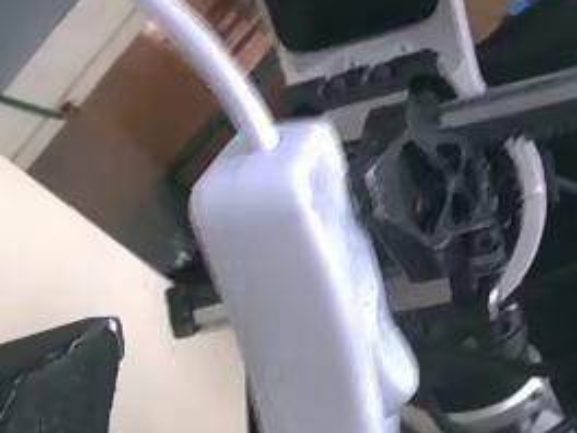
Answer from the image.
In this picture, how far from the camera is the point at (38, 410)? Tell me briefly. Answer: Somewhere near 7.8cm.
Which object, the point at (414, 116) or the point at (525, 394), has more distance to the camera? Tell me briefly. Answer: I think the point at (525, 394).
So how far away from us is the point at (280, 344) in this picture? Tell me briefly. Answer: Depth: 9.3cm.
